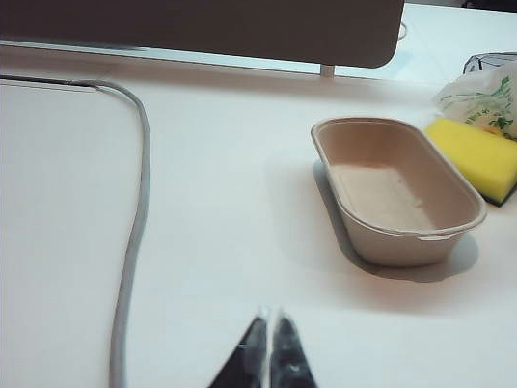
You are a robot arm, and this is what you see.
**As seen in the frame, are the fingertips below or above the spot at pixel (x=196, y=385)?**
The fingertips appear above the spot at pixel (x=196, y=385) in the frame.

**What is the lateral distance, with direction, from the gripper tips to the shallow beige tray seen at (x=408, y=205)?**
About 3.7 in to the right, I think.

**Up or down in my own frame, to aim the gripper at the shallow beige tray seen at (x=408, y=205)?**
Move the gripper down.

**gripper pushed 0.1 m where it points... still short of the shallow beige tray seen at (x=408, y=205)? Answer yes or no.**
Yes.

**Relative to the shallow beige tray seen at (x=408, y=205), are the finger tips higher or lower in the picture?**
The finger tips are lower in the picture.

